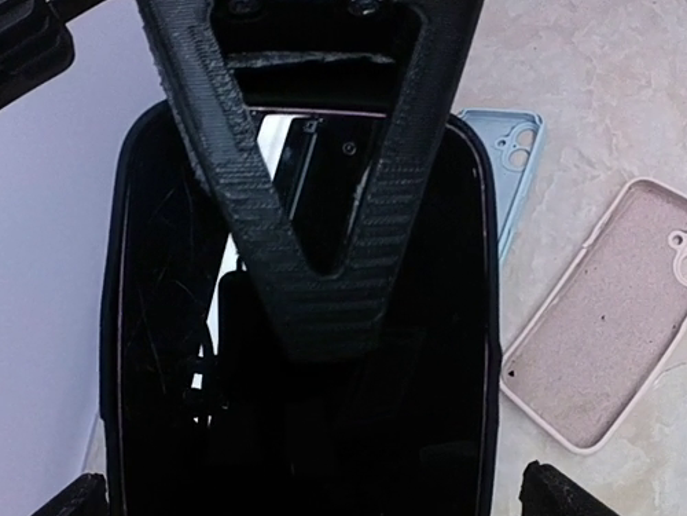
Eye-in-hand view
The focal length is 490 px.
<question>So which is further, the surface at (502, 103) or the surface at (564, 496)?</question>
<answer>The surface at (502, 103)</answer>
<question>Between the surface at (208, 452) and the surface at (349, 332), what's the distance?</question>
<answer>3.5 cm</answer>
<question>Give the depth of the surface at (96, 201) relative to the camera.</question>
<answer>51.6 cm</answer>
